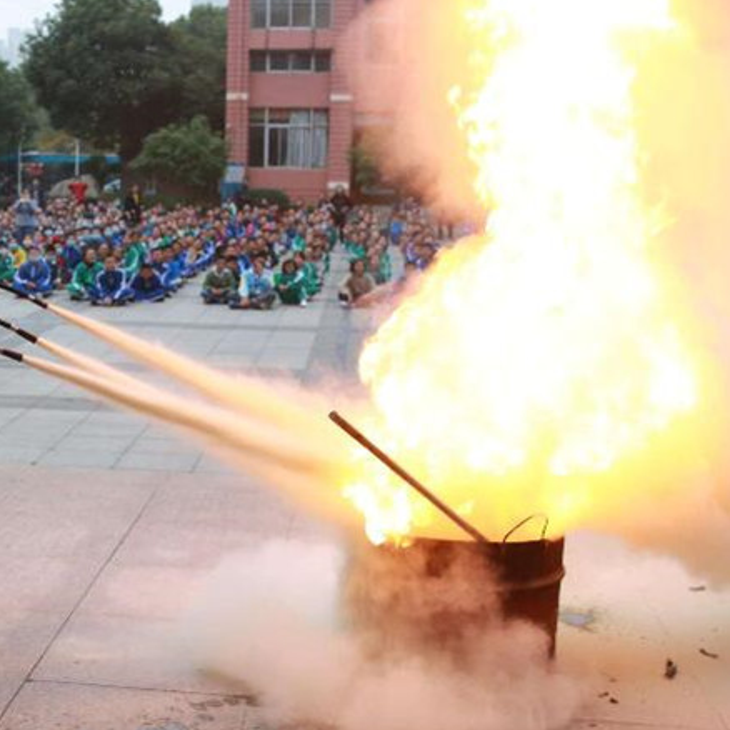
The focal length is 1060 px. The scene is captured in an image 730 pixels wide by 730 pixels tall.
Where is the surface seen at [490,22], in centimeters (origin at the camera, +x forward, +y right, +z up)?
(464, 55, 150)

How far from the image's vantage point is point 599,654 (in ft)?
15.6

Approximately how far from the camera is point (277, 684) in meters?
4.25

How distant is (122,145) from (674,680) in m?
43.9

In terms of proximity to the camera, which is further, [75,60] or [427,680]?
[75,60]

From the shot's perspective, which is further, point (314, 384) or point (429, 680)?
point (314, 384)

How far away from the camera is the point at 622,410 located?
447cm

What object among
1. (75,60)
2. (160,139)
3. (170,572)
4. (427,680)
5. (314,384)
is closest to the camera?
(427,680)

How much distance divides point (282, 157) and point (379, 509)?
33646mm

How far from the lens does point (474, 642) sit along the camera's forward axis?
411 centimetres

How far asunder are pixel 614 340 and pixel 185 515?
3.09 meters

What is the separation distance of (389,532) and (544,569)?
2.02 ft

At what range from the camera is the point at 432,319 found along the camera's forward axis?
4618 mm

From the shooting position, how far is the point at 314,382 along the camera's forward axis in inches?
433

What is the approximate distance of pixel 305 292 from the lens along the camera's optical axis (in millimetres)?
17059

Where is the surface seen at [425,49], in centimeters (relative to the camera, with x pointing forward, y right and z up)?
(552, 32, 165)

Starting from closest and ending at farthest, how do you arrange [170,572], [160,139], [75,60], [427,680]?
[427,680], [170,572], [160,139], [75,60]

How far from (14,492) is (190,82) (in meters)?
37.9

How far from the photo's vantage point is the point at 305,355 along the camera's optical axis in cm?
1260

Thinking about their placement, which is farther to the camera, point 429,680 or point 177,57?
point 177,57

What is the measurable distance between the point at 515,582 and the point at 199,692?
1342 mm

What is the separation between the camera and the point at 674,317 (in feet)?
16.2

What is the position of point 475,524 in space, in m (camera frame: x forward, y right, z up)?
(4.39, 0.45, -0.65)
